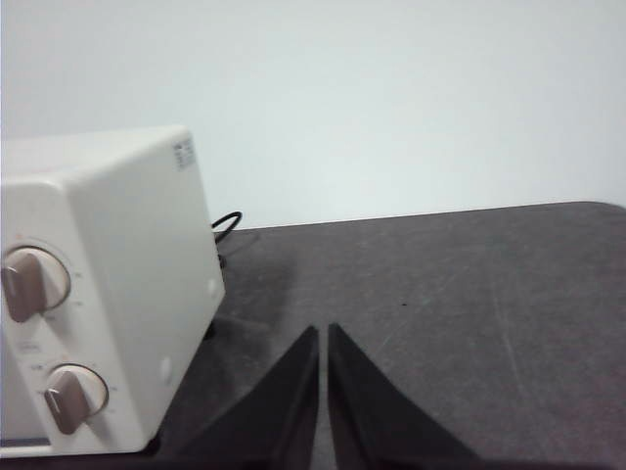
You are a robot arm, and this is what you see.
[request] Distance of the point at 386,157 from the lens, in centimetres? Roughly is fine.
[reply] 69
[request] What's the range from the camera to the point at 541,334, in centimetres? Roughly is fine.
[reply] 40
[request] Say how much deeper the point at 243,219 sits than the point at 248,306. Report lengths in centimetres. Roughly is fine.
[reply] 24
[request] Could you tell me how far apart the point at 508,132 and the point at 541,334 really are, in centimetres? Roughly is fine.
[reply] 37
